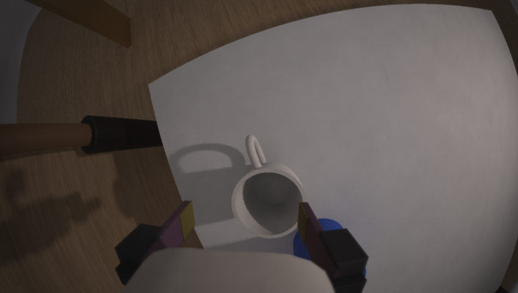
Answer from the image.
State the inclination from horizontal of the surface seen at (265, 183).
0°
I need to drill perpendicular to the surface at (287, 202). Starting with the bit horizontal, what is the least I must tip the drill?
7°
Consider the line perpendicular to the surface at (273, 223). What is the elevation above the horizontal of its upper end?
3°
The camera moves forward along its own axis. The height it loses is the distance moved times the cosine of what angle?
8°
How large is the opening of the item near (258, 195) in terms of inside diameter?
74 millimetres
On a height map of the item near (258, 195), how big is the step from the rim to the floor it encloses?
89 millimetres
